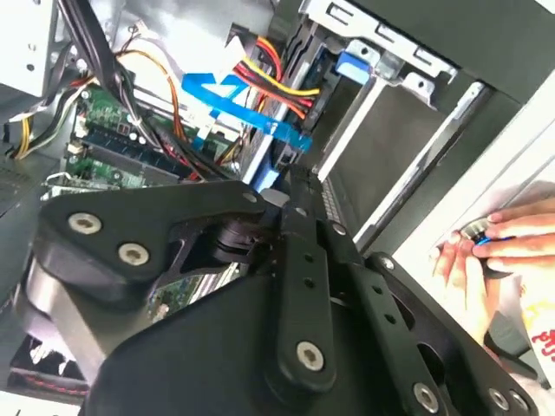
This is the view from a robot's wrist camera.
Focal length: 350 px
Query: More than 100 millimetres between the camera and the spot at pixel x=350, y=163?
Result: yes
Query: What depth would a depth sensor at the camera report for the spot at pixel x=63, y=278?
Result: 66 millimetres
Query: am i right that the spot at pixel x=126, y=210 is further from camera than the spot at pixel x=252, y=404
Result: yes
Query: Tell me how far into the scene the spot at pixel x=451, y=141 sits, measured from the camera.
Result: 182 millimetres
